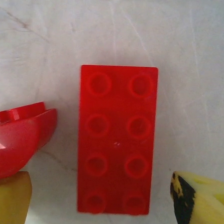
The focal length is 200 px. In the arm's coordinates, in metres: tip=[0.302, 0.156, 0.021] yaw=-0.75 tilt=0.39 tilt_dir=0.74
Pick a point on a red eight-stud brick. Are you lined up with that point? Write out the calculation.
Red eight-stud brick: pixel (117, 137)
Spot straight below the gripper: (100, 182)
Error right in the image ≈ 0.007 m
Error up in the image ≈ 0.023 m
Image right, in the arm's axes = (cos(yaw), sin(yaw)) = (cos(-0.75), sin(-0.75)) = (0.732, -0.682)
Image up, in the arm's axes = (-sin(yaw), cos(yaw)) = (0.682, 0.732)
Move = error right × image right + error up × image up = 0.007 × (0.732, -0.682) + 0.023 × (0.682, 0.732) = (0.021, 0.012) m
Goal = tip + move = (0.302, 0.156) + (0.021, 0.012) = (0.323, 0.168) m
Distance to move = √(0.021² + 0.012²) = 0.024 m
Lined up (within 0.02 m)? 0.024 ≥ 0.02, so no
